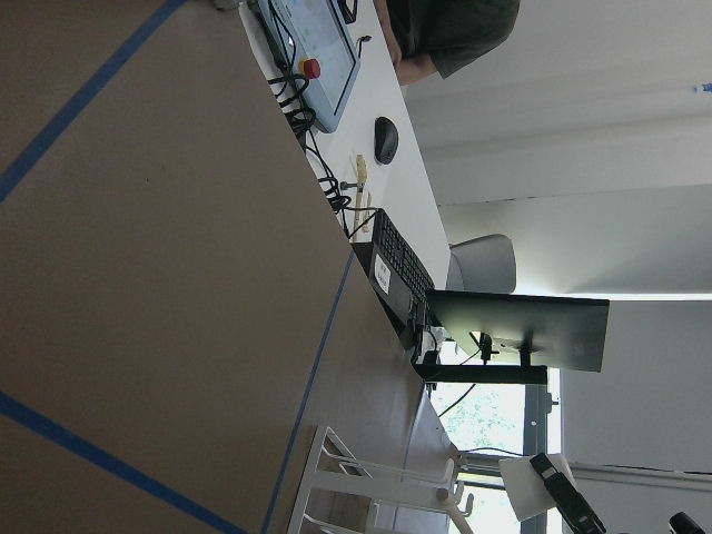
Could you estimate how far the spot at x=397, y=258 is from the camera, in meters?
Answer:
1.191
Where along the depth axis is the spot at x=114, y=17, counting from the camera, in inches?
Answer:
14.8
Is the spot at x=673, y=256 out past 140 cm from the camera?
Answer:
yep
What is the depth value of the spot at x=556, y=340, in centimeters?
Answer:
105.5
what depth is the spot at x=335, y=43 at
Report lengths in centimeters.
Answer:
90.0
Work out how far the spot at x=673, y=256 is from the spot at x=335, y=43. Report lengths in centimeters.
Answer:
208.1
